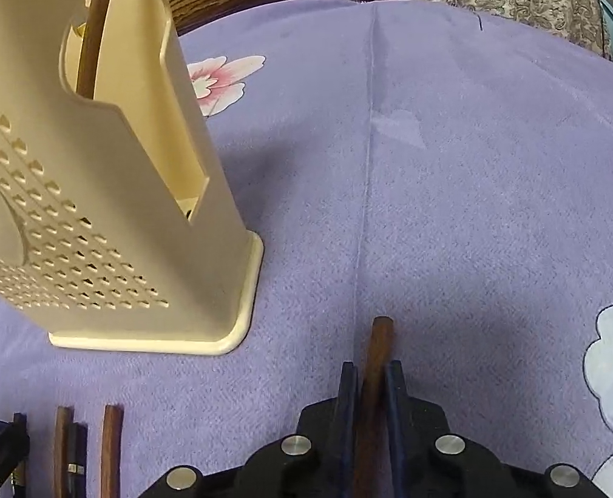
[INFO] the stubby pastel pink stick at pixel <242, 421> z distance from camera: No stubby pastel pink stick in view.
[INFO] 3D dist the spot at pixel <84, 170> to the brown wooden stick at pixel <376, 349>: 4.3 inches.
